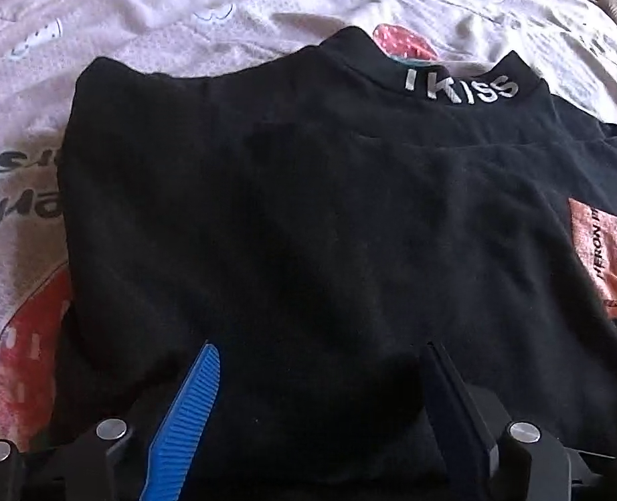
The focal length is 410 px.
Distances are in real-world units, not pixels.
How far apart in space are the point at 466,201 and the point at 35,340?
0.18 metres

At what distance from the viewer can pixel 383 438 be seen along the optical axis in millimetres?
104

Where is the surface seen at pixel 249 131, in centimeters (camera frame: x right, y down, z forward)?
(-2.4, -4.8, 16.2)

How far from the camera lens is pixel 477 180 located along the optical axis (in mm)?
167

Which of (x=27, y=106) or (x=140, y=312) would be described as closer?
(x=140, y=312)

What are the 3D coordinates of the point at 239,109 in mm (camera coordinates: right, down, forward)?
(-33, -67, 185)

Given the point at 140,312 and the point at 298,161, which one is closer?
the point at 140,312

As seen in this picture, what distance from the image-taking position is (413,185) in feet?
0.52

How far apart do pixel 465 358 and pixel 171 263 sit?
96mm

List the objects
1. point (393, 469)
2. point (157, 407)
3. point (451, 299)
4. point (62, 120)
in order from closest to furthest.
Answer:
1. point (157, 407)
2. point (393, 469)
3. point (451, 299)
4. point (62, 120)

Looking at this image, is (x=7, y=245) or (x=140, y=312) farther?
(x=7, y=245)

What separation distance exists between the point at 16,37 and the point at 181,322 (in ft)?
0.95

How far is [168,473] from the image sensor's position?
0.233 feet

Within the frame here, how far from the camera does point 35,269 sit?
140 mm

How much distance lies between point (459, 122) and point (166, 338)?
18.1 centimetres

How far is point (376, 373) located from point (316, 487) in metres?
0.04

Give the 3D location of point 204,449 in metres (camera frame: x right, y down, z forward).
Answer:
(-0.028, 0.053, 0.098)

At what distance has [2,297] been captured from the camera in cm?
13.0

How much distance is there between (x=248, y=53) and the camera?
0.769 ft

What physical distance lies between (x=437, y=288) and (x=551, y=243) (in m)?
0.06

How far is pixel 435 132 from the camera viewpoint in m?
0.20

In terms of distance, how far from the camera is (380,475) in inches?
4.03

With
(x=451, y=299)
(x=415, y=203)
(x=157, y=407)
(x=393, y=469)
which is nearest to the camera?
(x=157, y=407)
